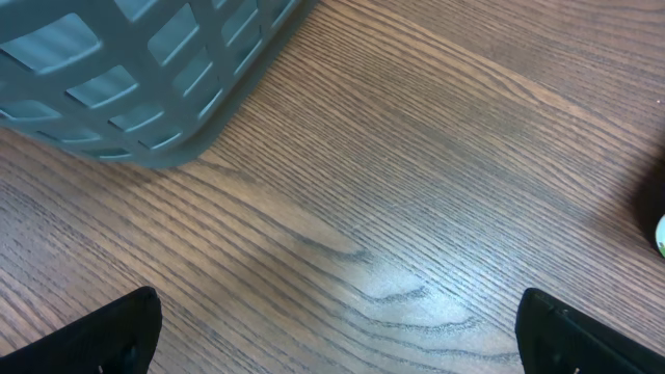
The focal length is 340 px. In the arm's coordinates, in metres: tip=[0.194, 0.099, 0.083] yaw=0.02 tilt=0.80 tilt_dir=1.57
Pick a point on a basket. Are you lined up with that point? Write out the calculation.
Basket: at (73, 74)
Where the gripper would land if lowered straight down: (328, 307)
Error right in the image ≈ -0.079 m
Error up in the image ≈ 0.067 m
Image right, in the arm's axes = (cos(yaw), sin(yaw)) = (cos(0.02), sin(0.02)) = (1.000, 0.020)
Image up, in the arm's axes = (-sin(yaw), cos(yaw)) = (-0.020, 1.000)
Move = error right × image right + error up × image up = -0.079 × (1.000, 0.020) + 0.067 × (-0.020, 1.000) = (-0.080, 0.065) m
New position = tip + move = (0.194, 0.099) + (-0.080, 0.065) = (0.114, 0.164) m
Distance to move = √((-0.080)² + 0.065²) = 0.103 m
Lined up (within 0.02 m)? 0.103 ≥ 0.02, so no
